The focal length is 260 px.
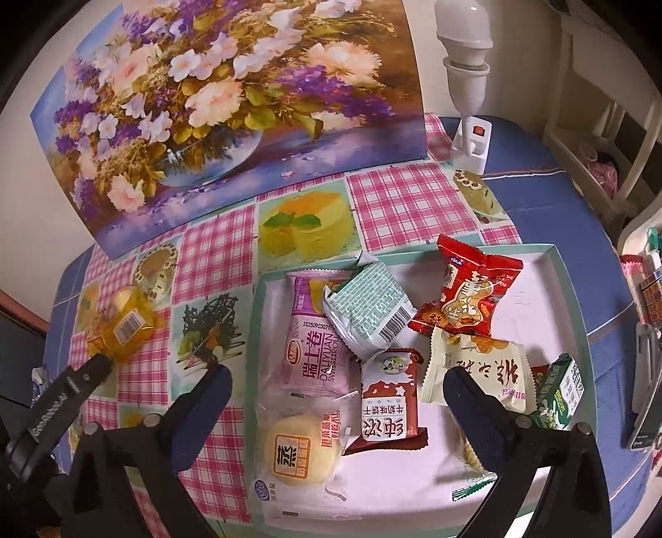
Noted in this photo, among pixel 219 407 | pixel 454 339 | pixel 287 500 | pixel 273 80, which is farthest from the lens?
pixel 273 80

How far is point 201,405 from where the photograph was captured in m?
0.075

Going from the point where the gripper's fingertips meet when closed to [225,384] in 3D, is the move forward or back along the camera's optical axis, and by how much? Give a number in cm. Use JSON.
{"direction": "back", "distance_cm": 3.3}

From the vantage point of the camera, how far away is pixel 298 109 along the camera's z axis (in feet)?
0.768

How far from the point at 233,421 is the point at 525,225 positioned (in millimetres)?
364

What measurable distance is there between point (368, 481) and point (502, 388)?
122 millimetres

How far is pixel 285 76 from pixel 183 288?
0.279 meters

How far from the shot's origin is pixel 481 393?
3.03 inches

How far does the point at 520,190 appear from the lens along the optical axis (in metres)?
0.240

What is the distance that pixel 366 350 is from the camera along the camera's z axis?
16.1 centimetres

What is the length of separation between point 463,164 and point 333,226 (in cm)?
18.8

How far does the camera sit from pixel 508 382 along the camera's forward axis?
0.136 metres

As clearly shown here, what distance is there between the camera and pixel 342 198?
0.927 ft

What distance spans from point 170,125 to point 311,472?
15.16 inches

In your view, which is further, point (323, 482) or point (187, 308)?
point (187, 308)

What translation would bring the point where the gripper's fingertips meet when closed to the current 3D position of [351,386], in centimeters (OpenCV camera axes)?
(1.1, 3.3, 4.9)

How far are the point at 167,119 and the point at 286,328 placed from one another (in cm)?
29.8

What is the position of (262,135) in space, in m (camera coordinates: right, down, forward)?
(-0.087, -0.186, 0.252)

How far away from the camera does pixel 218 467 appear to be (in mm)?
181

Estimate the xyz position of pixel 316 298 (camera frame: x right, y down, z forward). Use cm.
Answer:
(-1.4, 0.5, 19.0)

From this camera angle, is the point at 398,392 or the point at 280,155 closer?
the point at 398,392

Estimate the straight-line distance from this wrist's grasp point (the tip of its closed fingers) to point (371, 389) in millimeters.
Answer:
54

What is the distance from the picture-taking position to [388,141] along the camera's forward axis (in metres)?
0.269

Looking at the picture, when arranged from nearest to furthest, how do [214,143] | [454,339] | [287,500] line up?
[287,500] < [454,339] < [214,143]

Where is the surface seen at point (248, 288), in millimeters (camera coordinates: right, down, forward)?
(-91, -3, 256)

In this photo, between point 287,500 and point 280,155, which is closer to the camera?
point 287,500

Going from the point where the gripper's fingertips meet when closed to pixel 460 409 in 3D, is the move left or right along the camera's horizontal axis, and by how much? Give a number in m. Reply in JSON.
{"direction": "right", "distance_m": 0.048}
